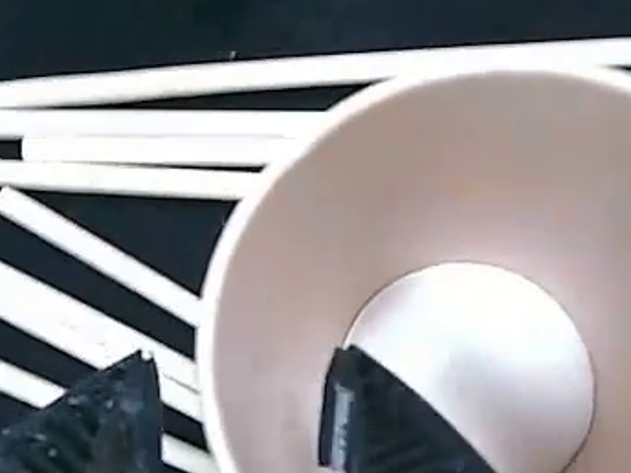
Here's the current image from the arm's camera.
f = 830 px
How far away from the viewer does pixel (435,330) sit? approx. 7.7 in
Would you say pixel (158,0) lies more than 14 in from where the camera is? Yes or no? no
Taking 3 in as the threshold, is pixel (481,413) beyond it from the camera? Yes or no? yes
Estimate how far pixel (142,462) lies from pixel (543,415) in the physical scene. approx. 4.2 in
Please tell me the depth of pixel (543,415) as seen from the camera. approx. 7.8 in
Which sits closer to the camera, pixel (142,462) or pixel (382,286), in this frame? pixel (142,462)
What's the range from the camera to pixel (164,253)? approx. 7.5 in
